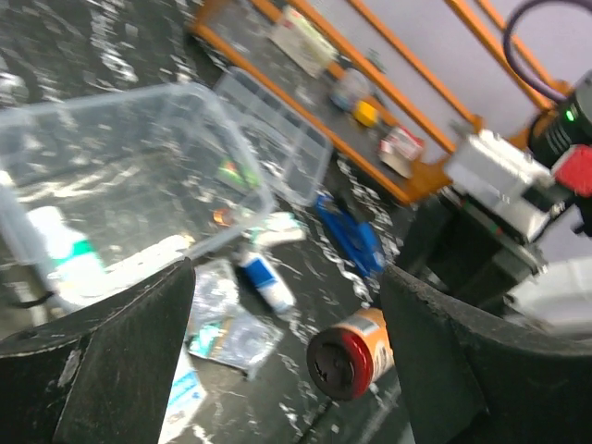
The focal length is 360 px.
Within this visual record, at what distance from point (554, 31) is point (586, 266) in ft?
1.39

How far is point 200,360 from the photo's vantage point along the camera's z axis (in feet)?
1.32

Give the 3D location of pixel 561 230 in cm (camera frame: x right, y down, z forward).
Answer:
(57.2, 1.3, 75.2)

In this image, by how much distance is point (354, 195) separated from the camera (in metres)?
0.65

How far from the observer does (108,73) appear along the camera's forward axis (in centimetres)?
46.2

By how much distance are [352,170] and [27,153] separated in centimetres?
49.9

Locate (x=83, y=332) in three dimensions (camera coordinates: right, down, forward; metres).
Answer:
(-0.044, 0.023, 0.077)

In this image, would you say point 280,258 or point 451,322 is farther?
point 280,258

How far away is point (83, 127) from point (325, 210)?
0.36 m

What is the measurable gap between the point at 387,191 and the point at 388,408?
384mm

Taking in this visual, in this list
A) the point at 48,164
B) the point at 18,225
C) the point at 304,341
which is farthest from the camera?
the point at 304,341

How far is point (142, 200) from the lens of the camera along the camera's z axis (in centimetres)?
43.0

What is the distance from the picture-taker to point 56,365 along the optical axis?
64 millimetres

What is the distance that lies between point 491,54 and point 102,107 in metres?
0.45

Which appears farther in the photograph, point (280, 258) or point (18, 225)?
point (280, 258)

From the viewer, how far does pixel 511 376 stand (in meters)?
0.06

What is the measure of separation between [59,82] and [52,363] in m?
0.47

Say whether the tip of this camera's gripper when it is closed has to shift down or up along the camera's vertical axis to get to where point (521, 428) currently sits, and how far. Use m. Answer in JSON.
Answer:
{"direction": "down", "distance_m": 0.016}

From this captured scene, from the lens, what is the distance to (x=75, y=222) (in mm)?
380

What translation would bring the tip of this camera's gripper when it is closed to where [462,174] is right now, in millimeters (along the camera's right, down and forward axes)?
(100, -47, 55)

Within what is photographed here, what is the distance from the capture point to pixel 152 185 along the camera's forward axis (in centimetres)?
44.3

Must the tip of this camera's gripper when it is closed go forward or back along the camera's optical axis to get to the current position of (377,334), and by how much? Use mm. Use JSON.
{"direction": "forward", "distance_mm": 88}

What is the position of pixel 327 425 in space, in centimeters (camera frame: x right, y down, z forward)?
(5.0, 26.0, 46.6)

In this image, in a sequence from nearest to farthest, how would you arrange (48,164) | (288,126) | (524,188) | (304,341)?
(524,188)
(48,164)
(304,341)
(288,126)

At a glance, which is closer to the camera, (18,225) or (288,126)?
(18,225)

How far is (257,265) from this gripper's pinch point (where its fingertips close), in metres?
0.31

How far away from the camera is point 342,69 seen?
2.355 feet
